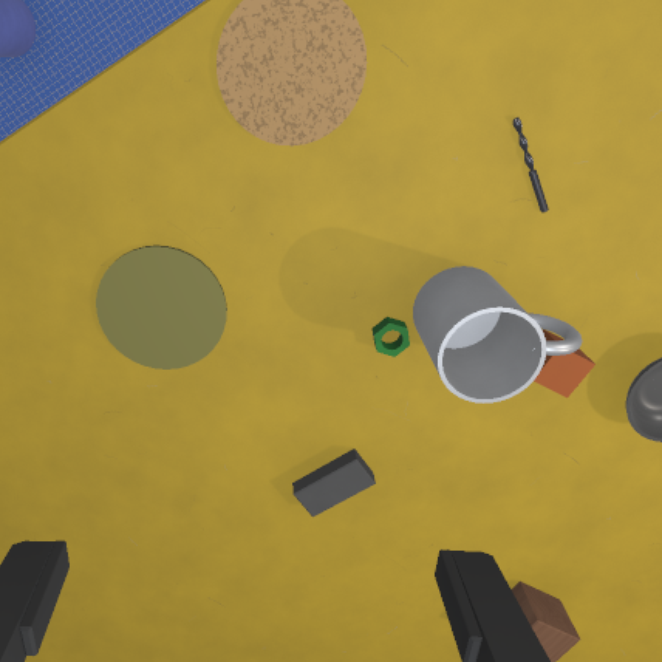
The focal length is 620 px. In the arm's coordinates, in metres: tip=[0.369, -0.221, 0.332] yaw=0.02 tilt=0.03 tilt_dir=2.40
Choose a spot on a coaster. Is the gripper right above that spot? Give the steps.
Coaster: pixel (291, 64)
Where the gripper would land: (273, 184)
Gap right in the image: about 0.010 m
Gap up in the image: about 0.078 m
Image right, in the arm's axes = (cos(yaw), sin(yaw)) = (cos(0.02), sin(0.02)) = (1.000, 0.020)
Image up, in the arm's axes = (-sin(yaw), cos(yaw)) = (-0.020, 1.000)
Move = gap right * image right + gap up * image up = 0.010 * (1.000, 0.020) + 0.078 * (-0.020, 1.000) = (0.008, 0.078) m
New position = tip + move = (0.369, -0.221) + (0.008, 0.078) = (0.377, -0.143) m
Length of the move = sqrt(0.008^2 + 0.078^2) = 0.078 m
Lined up (within 0.02 m)? 0.078 >= 0.02, so no
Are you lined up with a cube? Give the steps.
Cube: pixel (563, 370)
Where the gripper would land: (273, 184)
Gap right in the image: about 0.222 m
Gap up in the image: about -0.123 m
Image right, in the arm's axes = (cos(yaw), sin(yaw)) = (cos(0.02), sin(0.02)) = (1.000, 0.020)
Image up, in the arm's axes = (-sin(yaw), cos(yaw)) = (-0.020, 1.000)
Move = gap right * image right + gap up * image up = 0.222 * (1.000, 0.020) + (-0.123) * (-0.020, 1.000) = (0.224, -0.119) m
New position = tip + move = (0.369, -0.221) + (0.224, -0.119) = (0.593, -0.340) m
Length of the move = sqrt(0.224^2 + (-0.119)^2) = 0.254 m
Lined up (within 0.02 m)? 0.254 >= 0.02, so no
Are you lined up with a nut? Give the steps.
Nut: pixel (395, 345)
Where the gripper would land: (273, 184)
Gap right in the image: about 0.100 m
Gap up in the image: about -0.119 m
Image right, in the arm's axes = (cos(yaw), sin(yaw)) = (cos(0.02), sin(0.02)) = (1.000, 0.020)
Image up, in the arm's axes = (-sin(yaw), cos(yaw)) = (-0.020, 1.000)
Move = gap right * image right + gap up * image up = 0.100 * (1.000, 0.020) + (-0.119) * (-0.020, 1.000) = (0.102, -0.117) m
New position = tip + move = (0.369, -0.221) + (0.102, -0.117) = (0.471, -0.338) m
Length of the move = sqrt(0.102^2 + (-0.117)^2) = 0.155 m
Lined up (within 0.02 m)? 0.155 >= 0.02, so no
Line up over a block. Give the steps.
Block: pixel (333, 483)
Where the gripper would land: (273, 184)
Gap right in the image: about 0.060 m
Gap up in the image: about -0.246 m
Image right, in the arm's axes = (cos(yaw), sin(yaw)) = (cos(0.02), sin(0.02)) = (1.000, 0.020)
Image up, in the arm's axes = (-sin(yaw), cos(yaw)) = (-0.020, 1.000)
Move = gap right * image right + gap up * image up = 0.060 * (1.000, 0.020) + (-0.246) * (-0.020, 1.000) = (0.065, -0.245) m
New position = tip + move = (0.369, -0.221) + (0.065, -0.245) = (0.434, -0.466) m
Length of the move = sqrt(0.065^2 + (-0.245)^2) = 0.253 m
Already lined up (within 0.02 m)? 0.253 >= 0.02, so no
